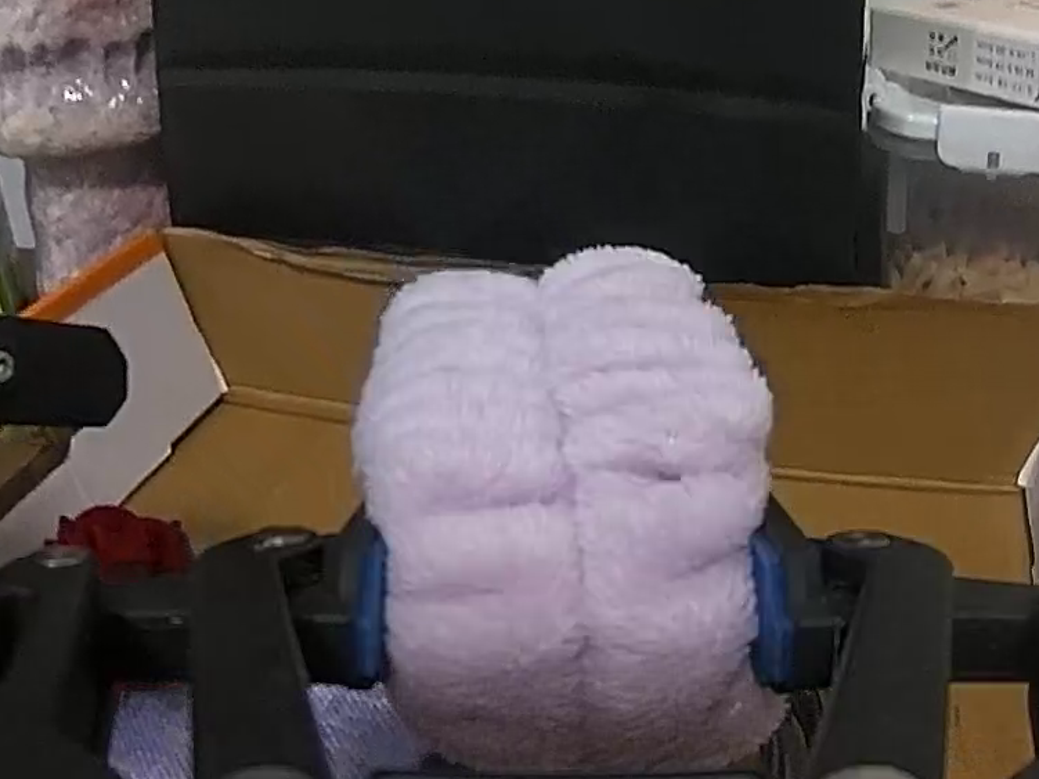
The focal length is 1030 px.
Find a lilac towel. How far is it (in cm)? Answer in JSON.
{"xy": [558, 440], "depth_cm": 11.5}
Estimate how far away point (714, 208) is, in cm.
31.1
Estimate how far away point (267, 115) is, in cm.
35.2
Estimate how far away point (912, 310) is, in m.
0.295
